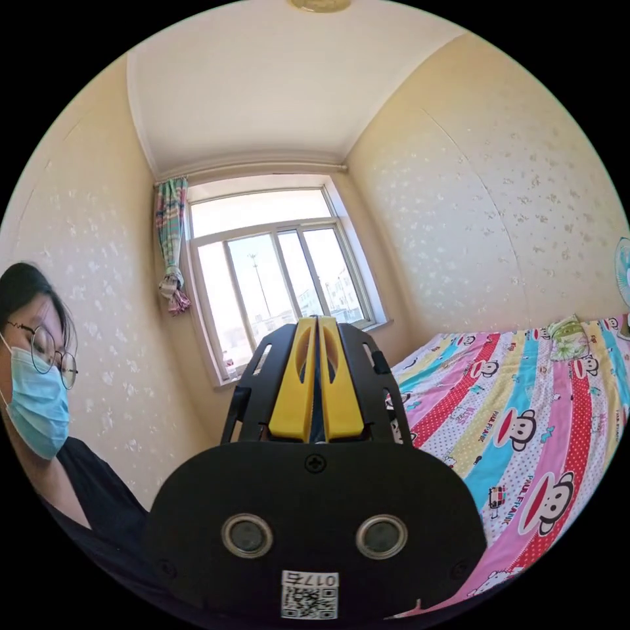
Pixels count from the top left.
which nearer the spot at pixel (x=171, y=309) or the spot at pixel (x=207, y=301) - The spot at pixel (x=171, y=309)
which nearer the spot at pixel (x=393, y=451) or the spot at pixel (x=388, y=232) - The spot at pixel (x=393, y=451)
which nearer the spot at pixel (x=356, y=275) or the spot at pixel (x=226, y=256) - The spot at pixel (x=226, y=256)
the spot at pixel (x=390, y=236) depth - 6 ft
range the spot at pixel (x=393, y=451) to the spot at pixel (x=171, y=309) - 5 ft
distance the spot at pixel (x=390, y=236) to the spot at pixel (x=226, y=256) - 6 ft
